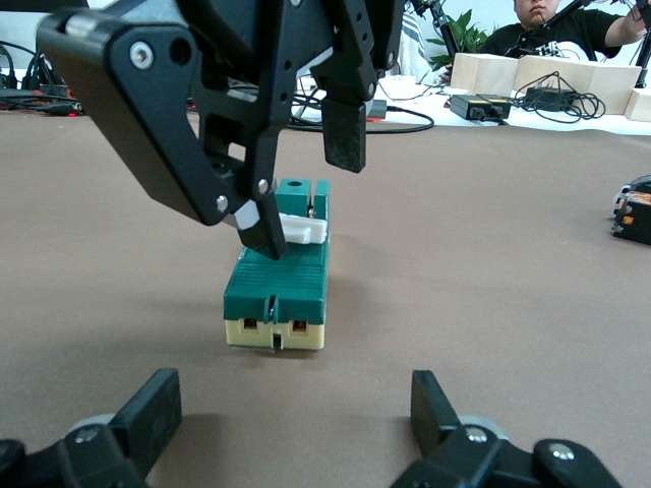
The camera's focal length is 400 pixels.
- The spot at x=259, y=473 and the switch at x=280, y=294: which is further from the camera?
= switch at x=280, y=294
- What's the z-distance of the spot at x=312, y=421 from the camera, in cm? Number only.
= 14.7
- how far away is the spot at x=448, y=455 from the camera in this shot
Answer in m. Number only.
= 0.097
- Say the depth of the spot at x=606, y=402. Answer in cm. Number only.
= 15.8
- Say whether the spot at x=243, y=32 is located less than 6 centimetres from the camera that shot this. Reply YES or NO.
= NO
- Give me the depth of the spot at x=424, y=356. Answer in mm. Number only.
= 178
